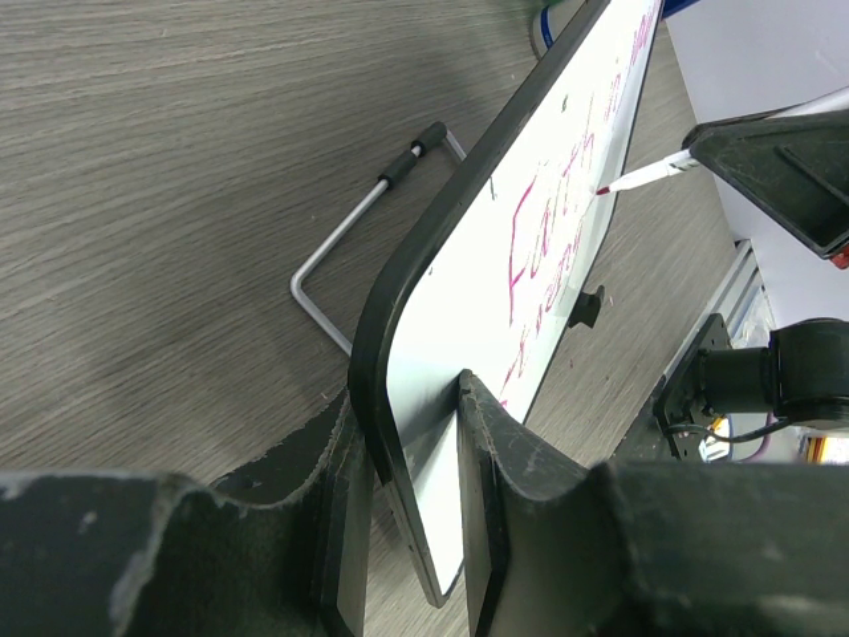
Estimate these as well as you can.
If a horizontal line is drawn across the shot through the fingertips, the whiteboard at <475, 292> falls above it.
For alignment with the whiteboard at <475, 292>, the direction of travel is right.
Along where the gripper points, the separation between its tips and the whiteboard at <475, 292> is 1.0 centimetres.
